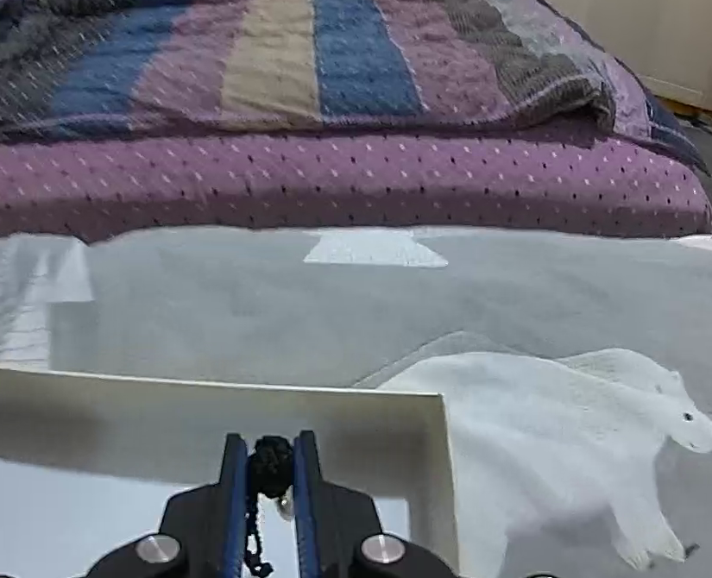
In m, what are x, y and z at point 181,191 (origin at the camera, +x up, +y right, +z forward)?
(0.153, -0.266, 0.784)

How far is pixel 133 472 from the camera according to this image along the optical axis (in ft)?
0.58

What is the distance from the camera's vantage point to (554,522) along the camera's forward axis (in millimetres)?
181

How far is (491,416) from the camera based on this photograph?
0.21 metres

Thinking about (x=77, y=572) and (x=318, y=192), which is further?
(x=318, y=192)

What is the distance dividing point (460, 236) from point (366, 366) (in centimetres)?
10.0

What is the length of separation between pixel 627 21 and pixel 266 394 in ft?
8.22

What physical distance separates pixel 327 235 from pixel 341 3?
113.0cm

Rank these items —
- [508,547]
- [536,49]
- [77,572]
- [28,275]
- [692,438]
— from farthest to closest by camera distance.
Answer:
[536,49]
[28,275]
[692,438]
[508,547]
[77,572]

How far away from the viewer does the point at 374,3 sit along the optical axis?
1.19 m

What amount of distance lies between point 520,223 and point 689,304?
1.986 feet

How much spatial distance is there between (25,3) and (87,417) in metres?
1.59

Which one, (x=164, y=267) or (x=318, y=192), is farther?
(x=318, y=192)

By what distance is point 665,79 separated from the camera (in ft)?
7.04

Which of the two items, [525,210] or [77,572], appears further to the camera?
[525,210]

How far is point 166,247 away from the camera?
262 millimetres

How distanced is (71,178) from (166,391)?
29.68 inches

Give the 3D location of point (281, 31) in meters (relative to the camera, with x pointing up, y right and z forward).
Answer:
(0.550, -0.140, 1.033)

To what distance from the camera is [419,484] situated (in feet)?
0.59

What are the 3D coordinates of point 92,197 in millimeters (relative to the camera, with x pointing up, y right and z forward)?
(151, -416, 769)

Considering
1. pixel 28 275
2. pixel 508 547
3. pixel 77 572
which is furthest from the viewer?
pixel 28 275

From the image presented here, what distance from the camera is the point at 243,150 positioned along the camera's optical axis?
2.646 ft

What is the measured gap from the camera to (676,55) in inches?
80.57
